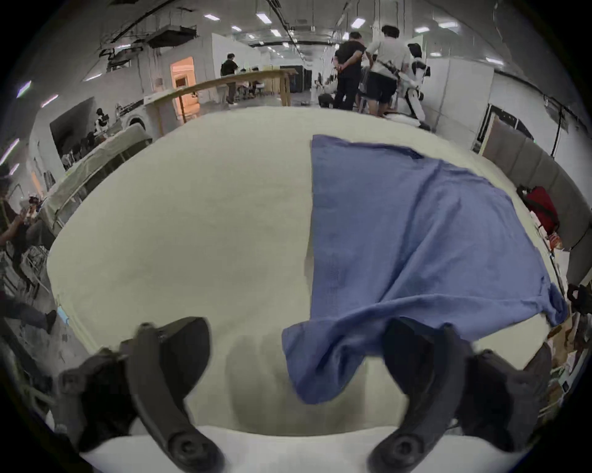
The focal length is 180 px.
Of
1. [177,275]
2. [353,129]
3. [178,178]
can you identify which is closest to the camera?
[177,275]

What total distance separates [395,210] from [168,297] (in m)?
0.281

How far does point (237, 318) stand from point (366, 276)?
0.120 m

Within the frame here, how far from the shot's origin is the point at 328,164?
28.6 cm

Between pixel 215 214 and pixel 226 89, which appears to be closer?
pixel 215 214

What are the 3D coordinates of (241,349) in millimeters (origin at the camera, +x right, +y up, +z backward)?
(-41, -84, -110)

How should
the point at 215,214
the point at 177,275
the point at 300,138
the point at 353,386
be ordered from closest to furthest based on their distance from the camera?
the point at 353,386 < the point at 177,275 < the point at 215,214 < the point at 300,138

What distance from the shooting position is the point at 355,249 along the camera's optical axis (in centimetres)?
16.9

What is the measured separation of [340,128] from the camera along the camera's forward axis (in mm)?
483

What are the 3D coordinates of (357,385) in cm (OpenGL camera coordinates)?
(4.7, -11.4, -9.7)

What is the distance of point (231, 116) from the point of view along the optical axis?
68.2cm

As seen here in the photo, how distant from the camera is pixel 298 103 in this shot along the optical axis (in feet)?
11.084

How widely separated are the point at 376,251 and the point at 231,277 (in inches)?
5.73

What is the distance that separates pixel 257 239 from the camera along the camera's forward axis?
0.180 metres

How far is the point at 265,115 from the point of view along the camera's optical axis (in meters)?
0.636

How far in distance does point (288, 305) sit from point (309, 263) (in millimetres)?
44

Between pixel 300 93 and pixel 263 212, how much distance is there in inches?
294.04

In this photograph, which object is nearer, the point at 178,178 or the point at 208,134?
the point at 178,178

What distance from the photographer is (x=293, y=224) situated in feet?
0.634

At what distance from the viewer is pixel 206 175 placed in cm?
28.1

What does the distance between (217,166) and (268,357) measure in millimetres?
329

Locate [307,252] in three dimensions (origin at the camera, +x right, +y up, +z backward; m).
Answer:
(0.011, -0.015, -0.167)

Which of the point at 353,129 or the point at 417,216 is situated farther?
the point at 353,129
